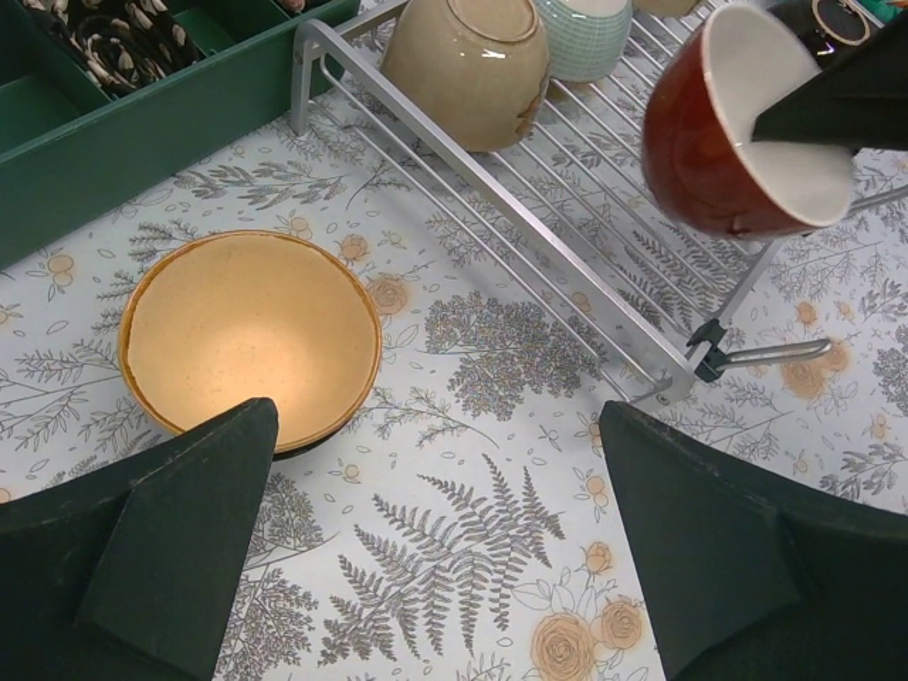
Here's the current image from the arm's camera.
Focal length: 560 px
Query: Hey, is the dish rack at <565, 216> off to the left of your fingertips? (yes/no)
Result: no
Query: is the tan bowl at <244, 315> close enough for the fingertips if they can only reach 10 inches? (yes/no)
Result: yes
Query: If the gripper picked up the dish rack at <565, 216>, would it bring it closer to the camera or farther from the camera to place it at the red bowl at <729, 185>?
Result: closer
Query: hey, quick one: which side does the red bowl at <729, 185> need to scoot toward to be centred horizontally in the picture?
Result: left
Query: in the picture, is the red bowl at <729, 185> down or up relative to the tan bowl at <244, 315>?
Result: up
